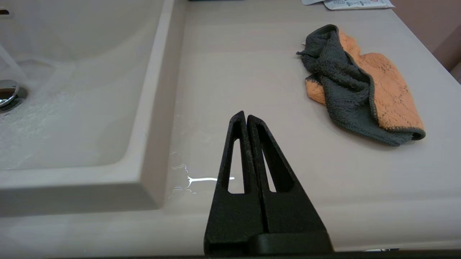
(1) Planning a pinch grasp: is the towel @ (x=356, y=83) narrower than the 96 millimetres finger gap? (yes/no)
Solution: no
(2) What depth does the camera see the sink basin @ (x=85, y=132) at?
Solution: 304 millimetres
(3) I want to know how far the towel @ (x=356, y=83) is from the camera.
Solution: 270 millimetres
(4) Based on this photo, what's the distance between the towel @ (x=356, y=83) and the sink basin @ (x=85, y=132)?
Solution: 347 millimetres
